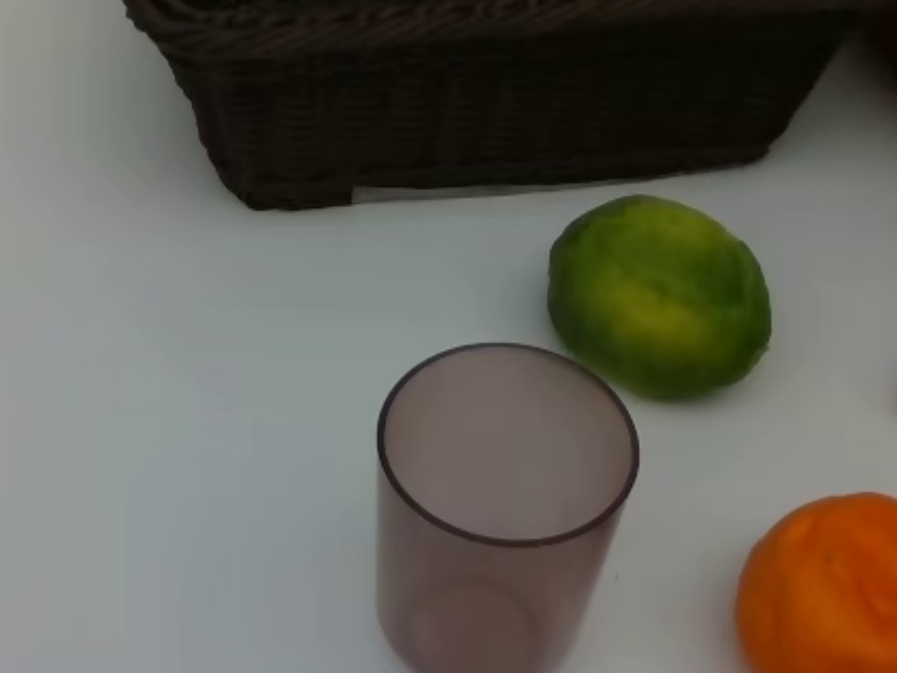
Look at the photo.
Please compare the cup and the green fruit and say which is nearer to the camera. Answer: The cup.
Jaw opening for the green fruit? Answer: 7.3 cm.
Tell me how far it is between the green fruit @ (659, 299) and the cup @ (508, 444). Answer: 10.7 cm.
Depth of the dark basket @ (337, 71) from the viewer? Answer: 45.2 cm.
